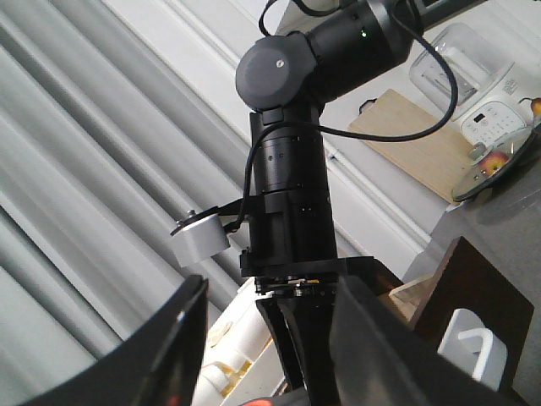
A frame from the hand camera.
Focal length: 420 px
the depth at the white appliance at (486, 111)? I need it in centimeters.
Answer: The white appliance at (486, 111) sits about 108.2 cm away.
Distance, the white appliance at (486, 111) to point (40, 382)? I need it in centimeters.
Answer: I get 115.4 cm.
Can you tell if point (376, 133) is more than 60 cm away from the camera? Reply YES or NO.
Answer: YES.
How far from the camera would you say point (158, 152) is? I need it in centimeters.
Answer: Point (158, 152) sits about 105.3 cm away.
Give me the depth of point (104, 30). I need it in centimeters.
Answer: That's 116.0 cm.
Give me the depth of point (51, 373). I need it in centimeters.
Answer: Point (51, 373) sits about 74.7 cm away.
What is the distance between the camera and point (182, 145)? I need it in centimeters.
Answer: The camera is 106.5 cm from point (182, 145).
